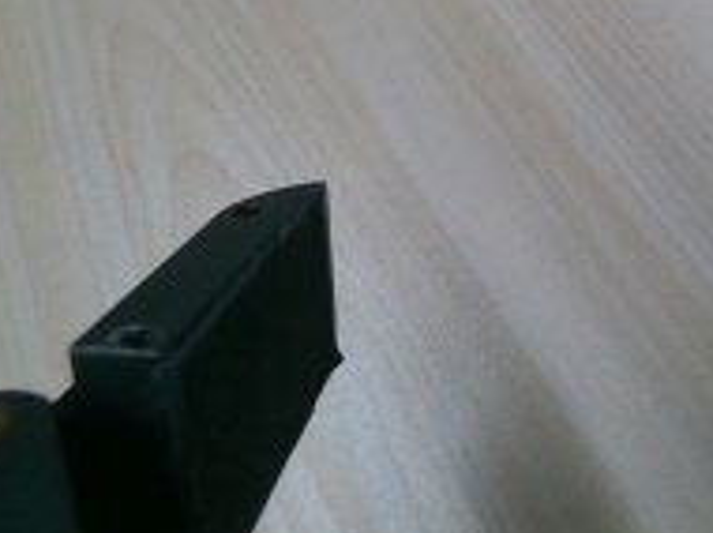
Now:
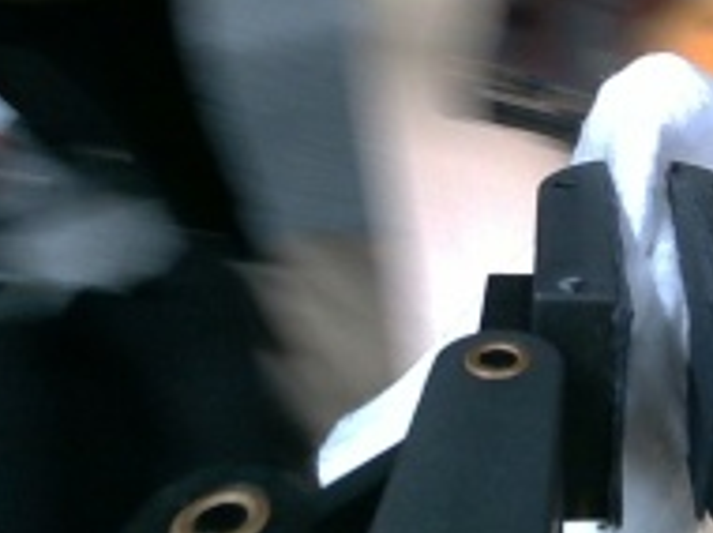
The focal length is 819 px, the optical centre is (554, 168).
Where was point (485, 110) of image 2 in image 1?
moved
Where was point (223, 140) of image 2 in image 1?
out of view
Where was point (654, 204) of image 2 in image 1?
moved
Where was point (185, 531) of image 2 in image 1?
on the gripper
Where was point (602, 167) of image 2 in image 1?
moved
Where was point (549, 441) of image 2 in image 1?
on the gripper
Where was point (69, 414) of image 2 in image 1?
out of view
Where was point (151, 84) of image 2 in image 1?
out of view
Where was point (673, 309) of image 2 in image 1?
moved
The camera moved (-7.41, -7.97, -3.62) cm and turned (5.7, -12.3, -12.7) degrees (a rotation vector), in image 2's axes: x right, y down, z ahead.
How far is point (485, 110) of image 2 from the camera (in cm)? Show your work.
Same point in image 1: it moved, so can't triangulate
Estimated depth ≈ 17.5 cm
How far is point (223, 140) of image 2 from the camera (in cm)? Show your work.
Same point in image 1: out of view, so can't triangulate
Estimated depth ≈ 48.0 cm
